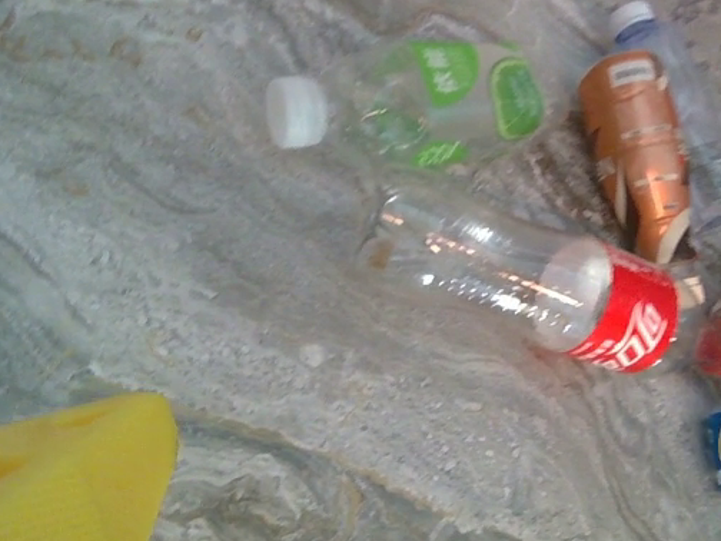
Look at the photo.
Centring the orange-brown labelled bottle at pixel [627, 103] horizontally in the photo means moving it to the left.
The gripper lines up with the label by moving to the right.
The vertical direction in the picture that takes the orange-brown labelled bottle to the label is down.
